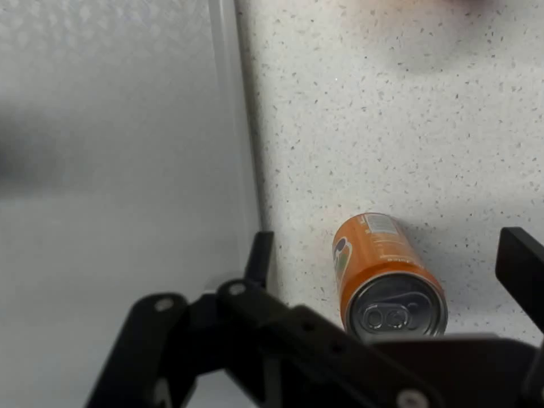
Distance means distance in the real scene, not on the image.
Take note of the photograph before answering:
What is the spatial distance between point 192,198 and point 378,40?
171 mm

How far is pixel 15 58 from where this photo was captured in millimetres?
294

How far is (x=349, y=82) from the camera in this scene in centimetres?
28.2

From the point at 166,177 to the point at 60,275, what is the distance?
0.12 m

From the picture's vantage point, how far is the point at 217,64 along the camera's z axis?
283 mm

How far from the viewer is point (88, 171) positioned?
0.31 m

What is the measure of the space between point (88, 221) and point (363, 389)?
0.29 metres

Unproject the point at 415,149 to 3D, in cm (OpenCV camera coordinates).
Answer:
(10.3, -3.9, 29.0)

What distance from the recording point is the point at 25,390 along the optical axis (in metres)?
0.37

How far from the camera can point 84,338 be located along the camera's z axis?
0.35 meters

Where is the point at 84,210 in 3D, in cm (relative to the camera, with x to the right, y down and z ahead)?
(-13.7, 0.5, 31.9)

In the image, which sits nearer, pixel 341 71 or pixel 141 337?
pixel 141 337

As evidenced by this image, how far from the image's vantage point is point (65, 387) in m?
0.36

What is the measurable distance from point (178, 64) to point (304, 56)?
0.08 metres

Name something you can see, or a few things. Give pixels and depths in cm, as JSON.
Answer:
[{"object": "can", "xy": [373, 249], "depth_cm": 23.6}]

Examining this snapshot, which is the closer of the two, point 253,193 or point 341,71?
point 341,71

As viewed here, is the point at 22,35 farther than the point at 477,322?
No

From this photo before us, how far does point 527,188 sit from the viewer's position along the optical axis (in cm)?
29.1
